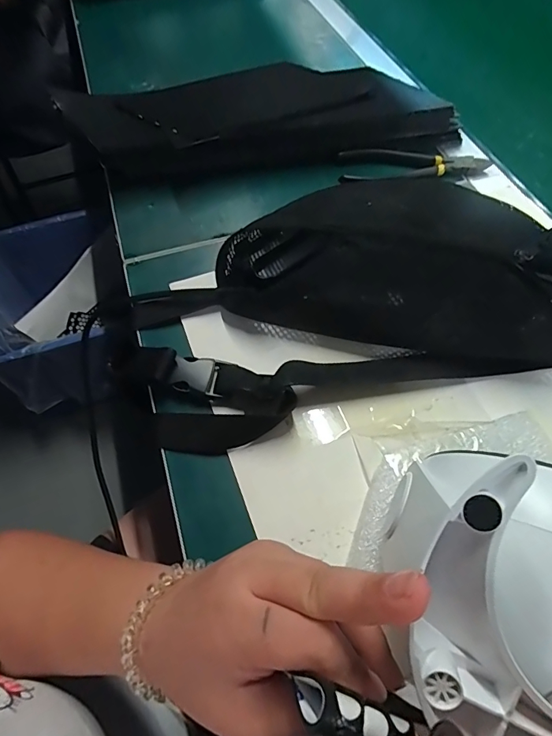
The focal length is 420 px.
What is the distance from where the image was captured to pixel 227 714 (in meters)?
0.163

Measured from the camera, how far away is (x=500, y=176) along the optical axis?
16.77 inches

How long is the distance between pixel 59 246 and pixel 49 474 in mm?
634

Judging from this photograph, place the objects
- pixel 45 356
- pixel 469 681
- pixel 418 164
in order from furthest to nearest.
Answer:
pixel 45 356, pixel 418 164, pixel 469 681

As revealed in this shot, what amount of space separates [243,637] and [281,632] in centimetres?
1.4

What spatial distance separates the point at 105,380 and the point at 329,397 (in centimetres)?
81.4

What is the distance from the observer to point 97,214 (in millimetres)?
1114

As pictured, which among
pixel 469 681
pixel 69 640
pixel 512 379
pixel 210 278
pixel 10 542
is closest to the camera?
pixel 469 681

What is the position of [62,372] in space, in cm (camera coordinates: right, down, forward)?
(-47.8, 1.1, 94.1)

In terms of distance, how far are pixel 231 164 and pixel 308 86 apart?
0.390ft

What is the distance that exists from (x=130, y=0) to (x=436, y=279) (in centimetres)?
69.5

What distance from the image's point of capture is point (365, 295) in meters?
0.304

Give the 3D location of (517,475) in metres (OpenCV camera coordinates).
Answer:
(0.073, 0.033, 0.128)

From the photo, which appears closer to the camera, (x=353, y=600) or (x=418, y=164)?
(x=353, y=600)

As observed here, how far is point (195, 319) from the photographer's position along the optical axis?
0.338 meters

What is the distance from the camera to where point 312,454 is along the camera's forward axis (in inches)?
11.11

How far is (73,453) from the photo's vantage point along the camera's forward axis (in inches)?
39.31

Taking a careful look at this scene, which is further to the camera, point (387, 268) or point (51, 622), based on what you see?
point (387, 268)

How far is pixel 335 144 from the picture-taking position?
424 mm

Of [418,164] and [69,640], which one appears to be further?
[418,164]

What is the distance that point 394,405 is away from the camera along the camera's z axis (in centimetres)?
29.8

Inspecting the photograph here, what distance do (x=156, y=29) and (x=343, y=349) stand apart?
0.682m

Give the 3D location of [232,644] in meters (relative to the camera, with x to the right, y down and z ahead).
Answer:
(-0.016, 0.100, 0.152)
